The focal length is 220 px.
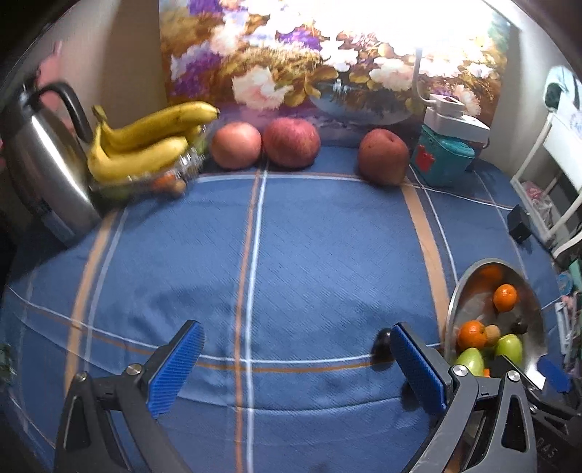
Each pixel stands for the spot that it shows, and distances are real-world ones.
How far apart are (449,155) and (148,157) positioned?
412 mm

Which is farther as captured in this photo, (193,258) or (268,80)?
(268,80)

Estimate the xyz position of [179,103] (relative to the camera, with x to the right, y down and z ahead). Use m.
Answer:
(-0.182, -0.242, 0.256)

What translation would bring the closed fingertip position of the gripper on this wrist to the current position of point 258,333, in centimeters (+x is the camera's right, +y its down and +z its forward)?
(-3.2, 3.4, 5.9)

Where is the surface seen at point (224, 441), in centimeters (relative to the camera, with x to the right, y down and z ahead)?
(-6.0, 16.0, 13.6)

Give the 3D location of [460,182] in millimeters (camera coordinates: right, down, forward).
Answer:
(311, -138, 318)

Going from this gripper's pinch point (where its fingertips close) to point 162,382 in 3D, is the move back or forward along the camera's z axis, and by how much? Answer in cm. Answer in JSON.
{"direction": "back", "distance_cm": 6.7}

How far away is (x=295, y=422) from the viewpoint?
0.494ft

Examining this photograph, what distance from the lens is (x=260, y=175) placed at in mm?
287

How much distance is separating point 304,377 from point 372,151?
10.61 inches

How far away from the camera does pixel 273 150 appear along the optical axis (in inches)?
10.76

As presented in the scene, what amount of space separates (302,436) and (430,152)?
39.3 cm

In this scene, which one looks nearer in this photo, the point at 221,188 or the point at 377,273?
the point at 377,273

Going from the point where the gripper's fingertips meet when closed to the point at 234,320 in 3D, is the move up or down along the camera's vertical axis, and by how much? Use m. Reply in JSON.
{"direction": "down", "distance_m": 0.025}

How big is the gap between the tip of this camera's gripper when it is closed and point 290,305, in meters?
0.07

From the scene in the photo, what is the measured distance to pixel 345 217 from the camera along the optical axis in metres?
0.26

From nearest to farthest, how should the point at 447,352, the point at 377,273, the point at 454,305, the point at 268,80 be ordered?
the point at 447,352
the point at 454,305
the point at 377,273
the point at 268,80

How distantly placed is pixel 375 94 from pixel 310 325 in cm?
33.6

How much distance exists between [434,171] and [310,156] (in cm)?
19.8

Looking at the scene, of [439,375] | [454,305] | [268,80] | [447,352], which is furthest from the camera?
[268,80]

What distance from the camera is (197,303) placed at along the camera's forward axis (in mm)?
200

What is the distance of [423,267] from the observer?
0.23 metres

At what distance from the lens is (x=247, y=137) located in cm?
26.2

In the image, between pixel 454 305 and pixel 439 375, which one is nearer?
pixel 439 375

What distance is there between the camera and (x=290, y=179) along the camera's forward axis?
0.28 meters

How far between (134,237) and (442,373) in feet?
1.05

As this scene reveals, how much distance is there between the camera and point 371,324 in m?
0.20
